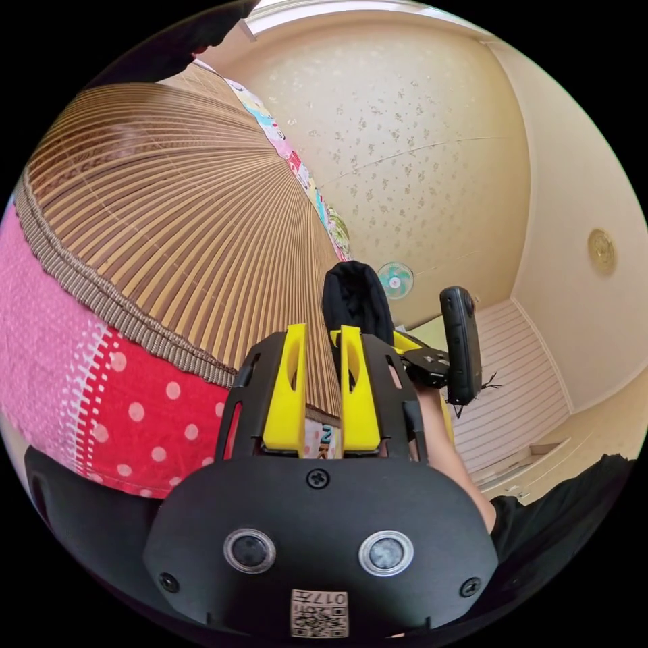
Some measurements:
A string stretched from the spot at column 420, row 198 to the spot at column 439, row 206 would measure 0.24 meters.
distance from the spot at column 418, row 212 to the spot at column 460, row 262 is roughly 0.99 meters
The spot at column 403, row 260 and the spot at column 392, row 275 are 0.40 meters apart.
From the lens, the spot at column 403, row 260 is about 1.98 meters away.
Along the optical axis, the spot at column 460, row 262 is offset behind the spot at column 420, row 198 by 0.59 meters.
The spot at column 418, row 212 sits 1.55 meters from the camera.
